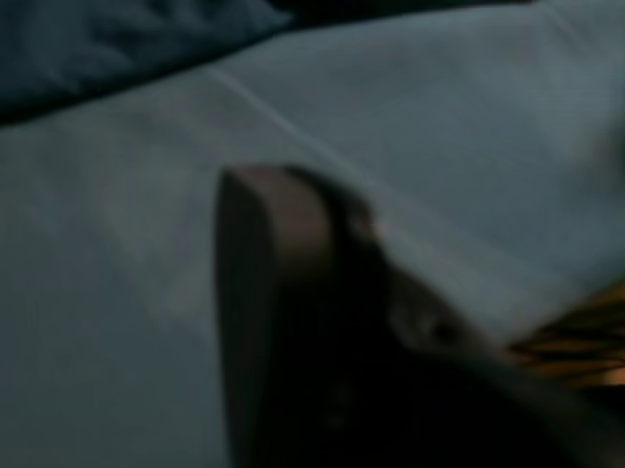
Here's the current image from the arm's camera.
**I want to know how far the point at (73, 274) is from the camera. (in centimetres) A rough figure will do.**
about 25 centimetres

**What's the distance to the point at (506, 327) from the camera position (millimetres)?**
about 362 millimetres

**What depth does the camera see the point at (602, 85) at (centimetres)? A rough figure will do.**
about 46 centimetres

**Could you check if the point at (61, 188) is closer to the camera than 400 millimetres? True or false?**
true

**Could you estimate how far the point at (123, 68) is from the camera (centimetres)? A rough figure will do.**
about 29 centimetres

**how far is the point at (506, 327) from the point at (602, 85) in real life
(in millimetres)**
about 167 millimetres

